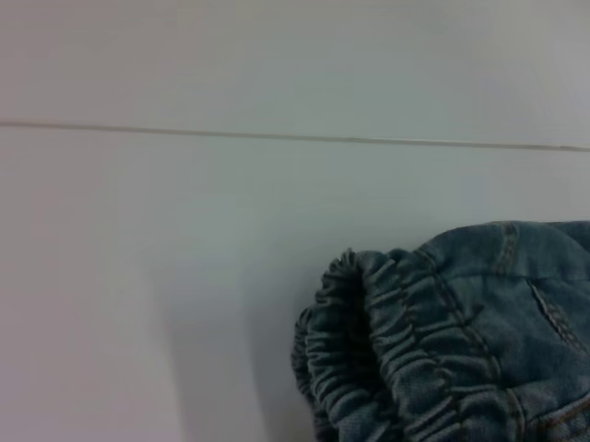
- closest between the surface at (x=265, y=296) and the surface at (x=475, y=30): surface at (x=265, y=296)
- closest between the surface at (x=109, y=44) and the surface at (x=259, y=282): surface at (x=259, y=282)
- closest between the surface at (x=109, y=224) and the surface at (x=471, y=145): surface at (x=109, y=224)
